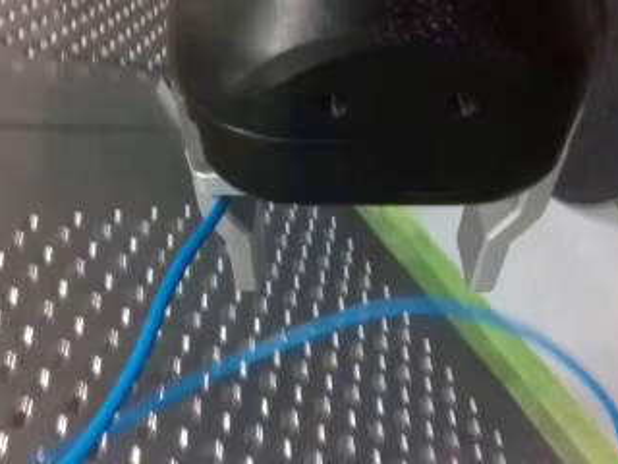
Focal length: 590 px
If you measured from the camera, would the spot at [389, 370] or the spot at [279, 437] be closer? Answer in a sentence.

Out of the spot at [389, 370] and the spot at [279, 437], closest to the camera is the spot at [279, 437].

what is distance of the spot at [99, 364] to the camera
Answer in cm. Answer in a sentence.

Along the camera's viewing axis, the spot at [99, 364] is 23.7 centimetres out.

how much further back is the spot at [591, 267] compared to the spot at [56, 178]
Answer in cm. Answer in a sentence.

Depth-wise, the spot at [591, 267] exceeds the spot at [56, 178] by 20.6 centimetres.

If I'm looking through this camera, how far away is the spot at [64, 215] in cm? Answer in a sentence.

From the viewpoint of this photo, the spot at [64, 215] is 28.6 centimetres away.

